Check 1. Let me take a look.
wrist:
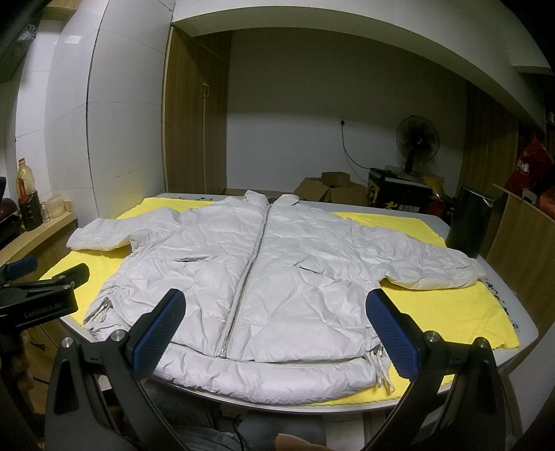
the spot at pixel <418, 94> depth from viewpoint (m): 1.49
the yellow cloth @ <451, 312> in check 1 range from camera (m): 0.29
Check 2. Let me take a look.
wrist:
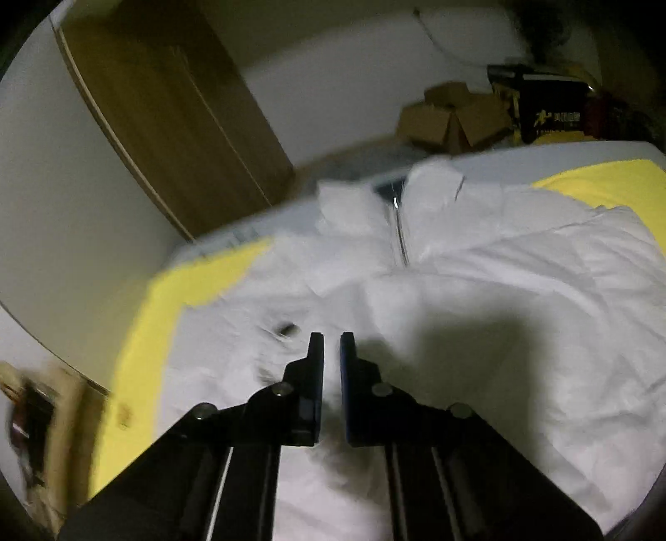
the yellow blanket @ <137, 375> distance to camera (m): 0.39
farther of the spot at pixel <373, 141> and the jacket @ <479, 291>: spot at pixel <373, 141>
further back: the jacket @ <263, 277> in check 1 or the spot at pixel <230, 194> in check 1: spot at pixel <230, 194> in check 1
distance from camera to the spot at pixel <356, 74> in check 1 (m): 1.53
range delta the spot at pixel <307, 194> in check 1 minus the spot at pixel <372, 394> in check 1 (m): 1.45
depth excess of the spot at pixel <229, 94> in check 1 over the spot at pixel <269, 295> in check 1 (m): 1.44
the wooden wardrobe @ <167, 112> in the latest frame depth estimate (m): 0.68
